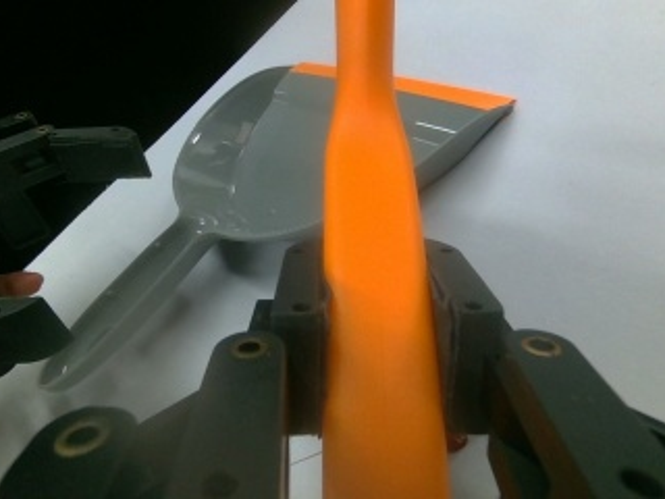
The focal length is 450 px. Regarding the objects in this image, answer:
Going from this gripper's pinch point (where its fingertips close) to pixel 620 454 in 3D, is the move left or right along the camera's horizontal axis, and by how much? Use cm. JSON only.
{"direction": "right", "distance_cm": 2.3}

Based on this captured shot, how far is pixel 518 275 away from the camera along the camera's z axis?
0.582 ft

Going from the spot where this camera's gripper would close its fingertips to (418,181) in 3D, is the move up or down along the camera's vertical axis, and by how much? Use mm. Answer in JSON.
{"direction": "up", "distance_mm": 40}

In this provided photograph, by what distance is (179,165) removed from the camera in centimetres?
27.5

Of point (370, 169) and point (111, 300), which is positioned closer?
point (370, 169)

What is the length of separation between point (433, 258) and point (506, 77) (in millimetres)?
192

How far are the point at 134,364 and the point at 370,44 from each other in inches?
8.71

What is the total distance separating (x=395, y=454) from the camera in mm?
71

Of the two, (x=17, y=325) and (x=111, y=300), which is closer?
(x=17, y=325)

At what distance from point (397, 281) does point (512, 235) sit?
0.416 ft

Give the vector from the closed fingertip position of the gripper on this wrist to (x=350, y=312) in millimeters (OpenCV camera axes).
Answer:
(-5, 3, -33)

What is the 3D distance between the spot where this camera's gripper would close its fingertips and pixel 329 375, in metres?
0.037

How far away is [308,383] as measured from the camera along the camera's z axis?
0.076 meters

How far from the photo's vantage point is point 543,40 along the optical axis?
246 millimetres

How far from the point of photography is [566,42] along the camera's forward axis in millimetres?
237

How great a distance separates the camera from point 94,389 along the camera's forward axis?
0.247 m

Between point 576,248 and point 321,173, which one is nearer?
point 576,248

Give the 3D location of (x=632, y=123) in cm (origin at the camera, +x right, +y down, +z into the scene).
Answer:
(12.9, -5.4, 19.3)

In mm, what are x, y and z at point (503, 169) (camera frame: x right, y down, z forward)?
(79, -37, 209)

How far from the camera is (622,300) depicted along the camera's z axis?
15.6cm

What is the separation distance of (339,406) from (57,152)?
18.7cm

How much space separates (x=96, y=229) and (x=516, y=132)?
11.83 inches

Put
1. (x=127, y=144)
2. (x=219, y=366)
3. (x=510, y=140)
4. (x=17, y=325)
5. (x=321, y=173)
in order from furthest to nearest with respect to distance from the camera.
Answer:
1. (x=321, y=173)
2. (x=510, y=140)
3. (x=127, y=144)
4. (x=17, y=325)
5. (x=219, y=366)

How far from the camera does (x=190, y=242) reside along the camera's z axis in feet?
0.729

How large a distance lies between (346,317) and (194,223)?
17.0cm

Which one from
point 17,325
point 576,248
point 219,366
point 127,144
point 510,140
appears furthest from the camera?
point 510,140

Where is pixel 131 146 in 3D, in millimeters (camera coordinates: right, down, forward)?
(-88, -45, 196)
